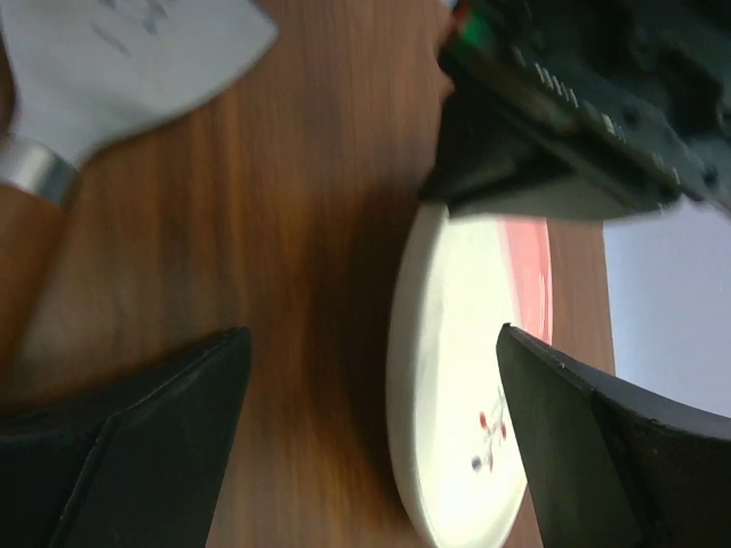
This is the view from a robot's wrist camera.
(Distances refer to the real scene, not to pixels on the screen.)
The distance separating the point at (239, 452) and the point at (318, 411) is roughly 36 millimeters.
The distance separating the point at (56, 223) and the point at (468, 26) is roughly 105 millimeters.
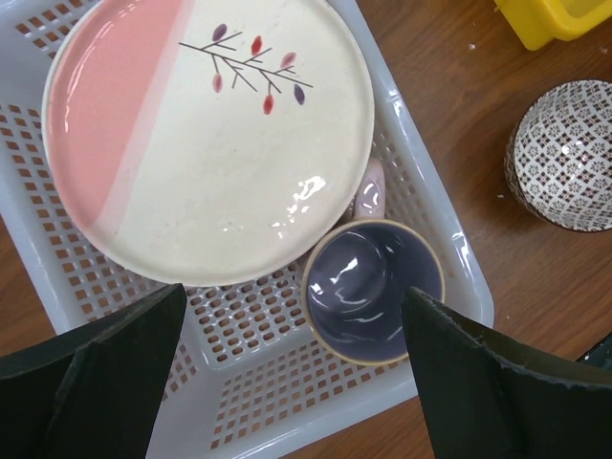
The distance separating the point at (217, 340) and the point at (563, 324) is roughly 316 millimeters.
The distance separating the point at (120, 327) and the point at (246, 401) is roughly 211 millimeters.
